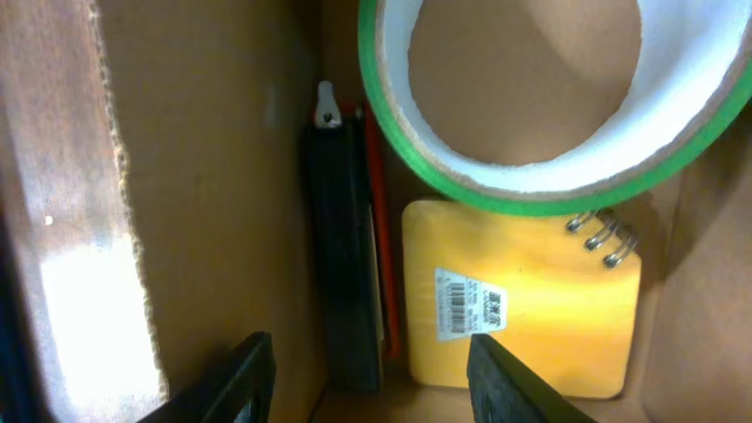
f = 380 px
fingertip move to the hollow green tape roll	right 3 in, up 2 in and forward 1 in
